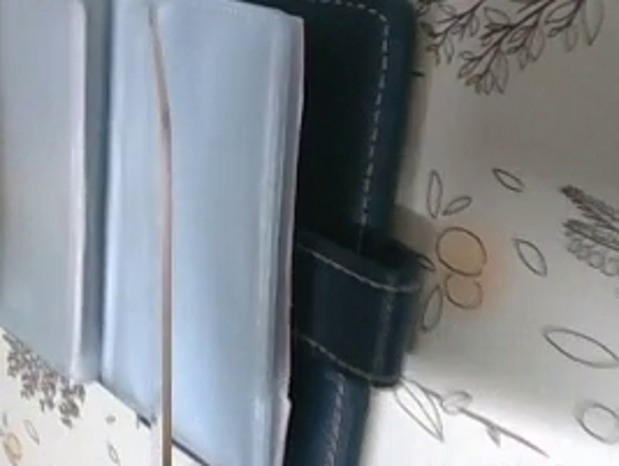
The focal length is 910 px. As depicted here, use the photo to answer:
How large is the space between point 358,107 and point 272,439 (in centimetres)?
6.5

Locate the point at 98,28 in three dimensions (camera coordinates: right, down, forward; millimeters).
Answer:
(-44, -43, 185)

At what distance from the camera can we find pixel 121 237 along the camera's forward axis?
194 mm

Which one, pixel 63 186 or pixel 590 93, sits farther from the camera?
pixel 63 186

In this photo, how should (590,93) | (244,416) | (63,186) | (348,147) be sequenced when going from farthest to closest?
1. (63,186)
2. (244,416)
3. (348,147)
4. (590,93)

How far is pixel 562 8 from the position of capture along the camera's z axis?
134 millimetres

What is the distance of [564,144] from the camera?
13.9cm

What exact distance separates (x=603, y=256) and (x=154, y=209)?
0.284ft

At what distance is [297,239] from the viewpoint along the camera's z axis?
6.54 inches

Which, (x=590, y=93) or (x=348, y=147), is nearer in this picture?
(x=590, y=93)

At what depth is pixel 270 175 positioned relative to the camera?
0.160 metres

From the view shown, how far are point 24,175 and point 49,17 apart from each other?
0.136ft

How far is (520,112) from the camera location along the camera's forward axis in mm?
142

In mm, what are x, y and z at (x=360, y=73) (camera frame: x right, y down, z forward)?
(8, -27, 153)

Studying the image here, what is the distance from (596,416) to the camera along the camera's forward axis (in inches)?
5.66

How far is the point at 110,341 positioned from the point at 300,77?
0.085 meters

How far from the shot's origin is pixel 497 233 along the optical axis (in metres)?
0.148

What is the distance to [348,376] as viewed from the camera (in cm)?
16.5

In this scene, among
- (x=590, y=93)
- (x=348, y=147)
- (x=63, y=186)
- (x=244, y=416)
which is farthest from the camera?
(x=63, y=186)

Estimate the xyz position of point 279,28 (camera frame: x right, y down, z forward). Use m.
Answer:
(-0.005, -0.034, 0.152)

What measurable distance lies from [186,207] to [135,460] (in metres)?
0.081

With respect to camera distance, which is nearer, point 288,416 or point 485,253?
point 485,253
